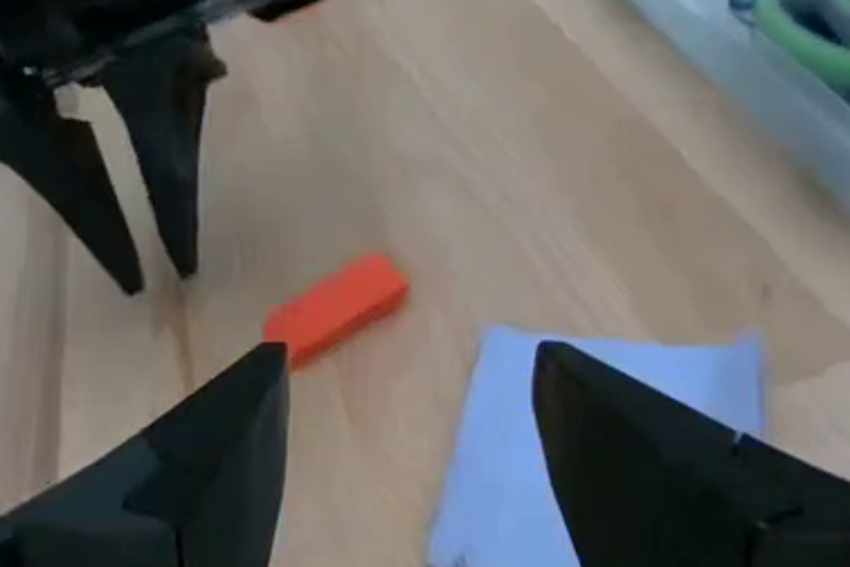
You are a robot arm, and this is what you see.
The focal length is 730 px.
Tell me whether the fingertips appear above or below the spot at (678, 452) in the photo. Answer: above
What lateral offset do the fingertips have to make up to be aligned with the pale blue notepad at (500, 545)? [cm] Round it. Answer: right by 3 centimetres
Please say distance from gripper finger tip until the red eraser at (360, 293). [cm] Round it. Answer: ~13 centimetres
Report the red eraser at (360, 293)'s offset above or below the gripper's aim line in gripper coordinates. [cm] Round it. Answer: down by 4 centimetres
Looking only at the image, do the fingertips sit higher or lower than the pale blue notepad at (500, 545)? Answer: higher
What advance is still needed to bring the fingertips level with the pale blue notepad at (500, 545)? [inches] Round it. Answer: ~2 inches
